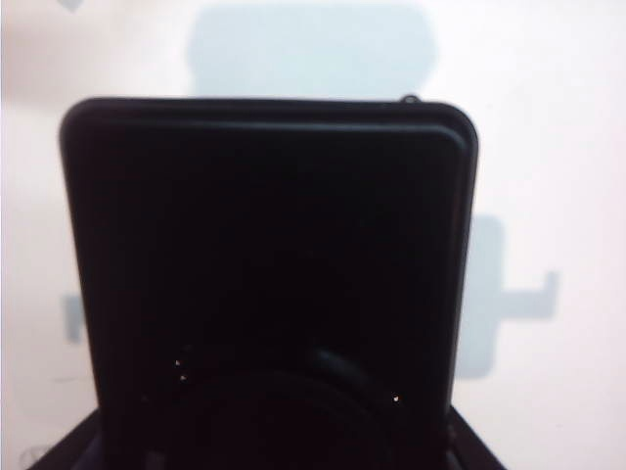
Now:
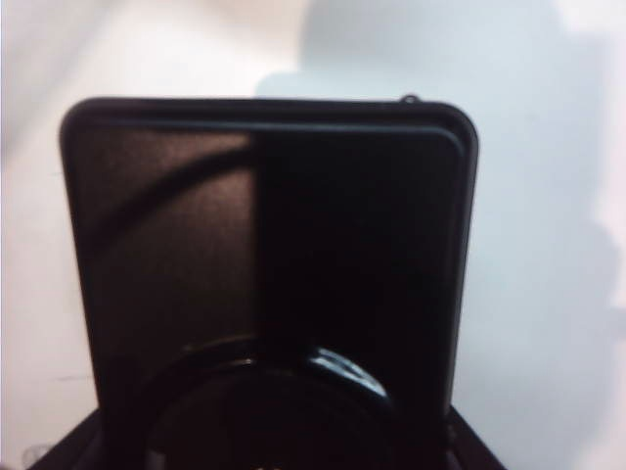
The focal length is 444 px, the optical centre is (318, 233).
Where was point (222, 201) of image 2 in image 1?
moved
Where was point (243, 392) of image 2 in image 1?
moved
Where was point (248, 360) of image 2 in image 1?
moved
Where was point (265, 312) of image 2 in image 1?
moved
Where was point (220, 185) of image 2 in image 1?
moved
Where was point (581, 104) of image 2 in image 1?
hidden
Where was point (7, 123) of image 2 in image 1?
out of view
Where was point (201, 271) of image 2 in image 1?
moved
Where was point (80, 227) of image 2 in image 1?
on the gripper
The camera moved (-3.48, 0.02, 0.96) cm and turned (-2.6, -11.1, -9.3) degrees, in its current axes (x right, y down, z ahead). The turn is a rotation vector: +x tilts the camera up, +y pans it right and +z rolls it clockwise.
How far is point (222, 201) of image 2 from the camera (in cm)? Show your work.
Same point in image 1: it moved, so can't triangulate
Estimated depth ≈ 7.3 cm
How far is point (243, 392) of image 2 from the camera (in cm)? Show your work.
Same point in image 1: it moved, so can't triangulate
Estimated depth ≈ 7.9 cm
